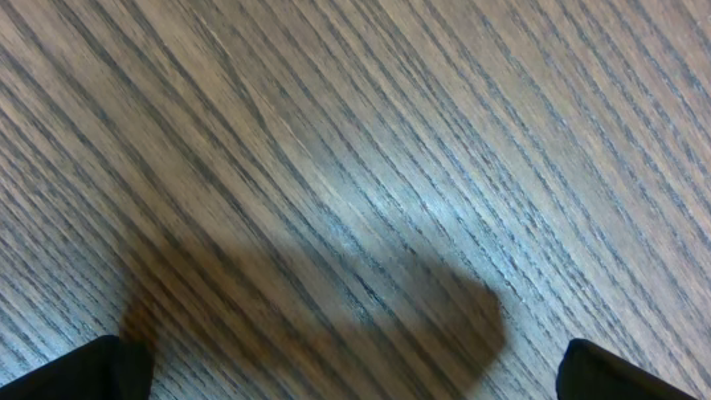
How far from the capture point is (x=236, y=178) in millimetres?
96

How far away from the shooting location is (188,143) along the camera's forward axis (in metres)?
0.093

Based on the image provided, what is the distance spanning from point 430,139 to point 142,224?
6.9cm

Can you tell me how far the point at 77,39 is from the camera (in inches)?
3.45

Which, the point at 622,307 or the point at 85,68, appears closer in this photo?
the point at 85,68

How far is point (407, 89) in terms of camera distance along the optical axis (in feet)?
0.338

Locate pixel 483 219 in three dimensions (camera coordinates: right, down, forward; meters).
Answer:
(0.032, 0.005, 0.109)

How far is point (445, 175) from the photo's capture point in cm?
10.6

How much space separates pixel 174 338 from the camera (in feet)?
0.311

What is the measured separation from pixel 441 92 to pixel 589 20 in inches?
1.73

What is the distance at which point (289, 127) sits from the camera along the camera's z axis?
0.321ft

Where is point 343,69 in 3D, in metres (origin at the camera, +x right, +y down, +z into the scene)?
(-0.003, -0.030, 0.100)

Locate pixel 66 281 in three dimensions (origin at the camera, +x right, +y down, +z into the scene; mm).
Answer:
(-63, 18, 90)

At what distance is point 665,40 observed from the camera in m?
0.117

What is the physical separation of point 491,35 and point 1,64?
109 millimetres

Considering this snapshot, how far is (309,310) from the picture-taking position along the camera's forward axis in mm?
101

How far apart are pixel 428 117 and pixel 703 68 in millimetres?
79

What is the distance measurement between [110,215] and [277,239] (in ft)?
0.120

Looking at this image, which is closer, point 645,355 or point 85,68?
point 85,68

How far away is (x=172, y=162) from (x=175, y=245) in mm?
19

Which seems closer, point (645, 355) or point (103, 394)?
point (103, 394)
